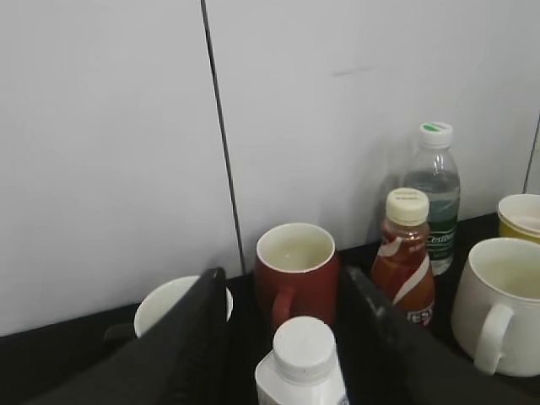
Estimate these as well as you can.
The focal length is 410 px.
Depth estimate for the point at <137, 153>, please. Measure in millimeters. It's roughly 409 mm from the lens.
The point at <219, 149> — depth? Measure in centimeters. 42.3 cm.
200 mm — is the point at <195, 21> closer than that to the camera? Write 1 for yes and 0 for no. 0
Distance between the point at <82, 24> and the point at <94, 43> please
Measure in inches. Best guess: 0.7 in.
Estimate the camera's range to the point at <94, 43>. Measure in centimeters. About 35.3 cm.
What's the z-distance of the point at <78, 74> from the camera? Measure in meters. I'd estimate 0.363 m.
